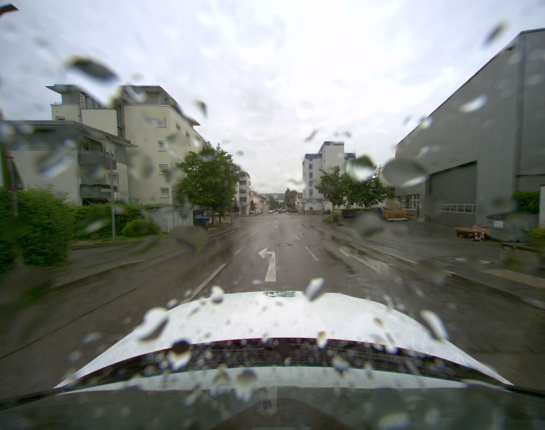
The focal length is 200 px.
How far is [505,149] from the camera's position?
465 inches

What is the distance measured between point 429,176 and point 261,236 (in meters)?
19.9

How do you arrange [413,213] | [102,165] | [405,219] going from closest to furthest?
1. [102,165]
2. [405,219]
3. [413,213]

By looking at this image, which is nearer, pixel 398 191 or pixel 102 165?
pixel 102 165

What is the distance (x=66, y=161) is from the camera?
16.4 m

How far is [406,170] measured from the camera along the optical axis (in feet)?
92.4

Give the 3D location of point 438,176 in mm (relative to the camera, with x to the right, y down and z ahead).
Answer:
(16221, -3740, 20410)

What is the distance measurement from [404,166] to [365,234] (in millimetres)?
20791

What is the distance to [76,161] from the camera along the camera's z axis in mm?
16559

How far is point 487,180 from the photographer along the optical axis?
1320cm

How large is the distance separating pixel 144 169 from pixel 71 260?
66.5 ft

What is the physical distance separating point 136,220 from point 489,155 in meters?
23.3

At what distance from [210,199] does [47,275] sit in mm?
17313

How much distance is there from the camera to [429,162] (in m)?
21.3

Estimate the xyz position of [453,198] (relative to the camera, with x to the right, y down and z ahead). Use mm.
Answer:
(15407, -1341, 17714)

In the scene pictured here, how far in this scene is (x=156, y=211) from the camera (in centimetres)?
1615

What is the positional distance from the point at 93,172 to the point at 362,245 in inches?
946

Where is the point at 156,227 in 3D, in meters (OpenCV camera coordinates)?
(-8.21, 0.94, 13.99)

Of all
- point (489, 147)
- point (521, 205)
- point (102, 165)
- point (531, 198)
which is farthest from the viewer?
point (102, 165)

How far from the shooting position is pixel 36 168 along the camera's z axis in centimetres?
1643

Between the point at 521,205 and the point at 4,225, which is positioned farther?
the point at 521,205

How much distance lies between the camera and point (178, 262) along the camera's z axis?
665 centimetres

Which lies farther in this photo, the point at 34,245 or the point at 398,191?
the point at 398,191
